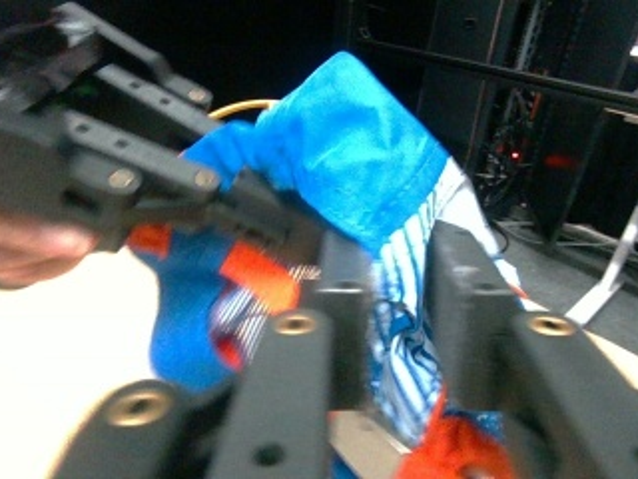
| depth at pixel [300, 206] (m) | 0.119 |
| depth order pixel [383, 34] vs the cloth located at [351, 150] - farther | pixel [383, 34] |
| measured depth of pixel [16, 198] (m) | 0.114 |
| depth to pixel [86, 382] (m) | 0.407 |
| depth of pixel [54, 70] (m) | 0.128 |
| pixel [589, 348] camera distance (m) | 0.060 |
